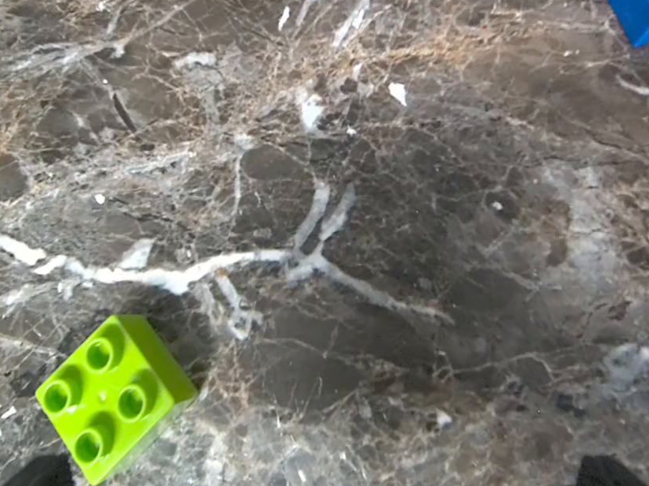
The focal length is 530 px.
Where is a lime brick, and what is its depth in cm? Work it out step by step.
Location: (113, 397)
Edge pixels: (73, 355), (154, 438)
Size in the image = √((154 - 73)² + (438 - 355)²) = 116 px
Actual size ≈ 3.3 cm
Depth = focal length × actual size / size in the image = 530 × 3.3 / 116 = 15.1 cm
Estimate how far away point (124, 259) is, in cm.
18.4
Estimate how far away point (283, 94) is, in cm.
18.9
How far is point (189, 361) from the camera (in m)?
0.173
